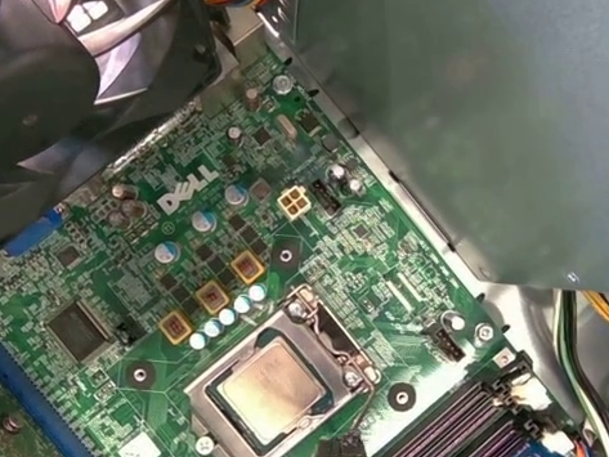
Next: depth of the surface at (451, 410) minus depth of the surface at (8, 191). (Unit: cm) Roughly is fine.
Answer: 6 centimetres
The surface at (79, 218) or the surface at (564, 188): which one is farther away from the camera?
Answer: The surface at (79, 218)
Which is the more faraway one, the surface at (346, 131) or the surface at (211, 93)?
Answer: The surface at (346, 131)
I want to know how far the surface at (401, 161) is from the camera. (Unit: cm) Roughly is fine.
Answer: 20 centimetres
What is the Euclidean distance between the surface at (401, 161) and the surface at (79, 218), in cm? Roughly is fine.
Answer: 13 centimetres
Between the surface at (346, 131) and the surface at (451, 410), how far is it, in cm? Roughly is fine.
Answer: 12 centimetres
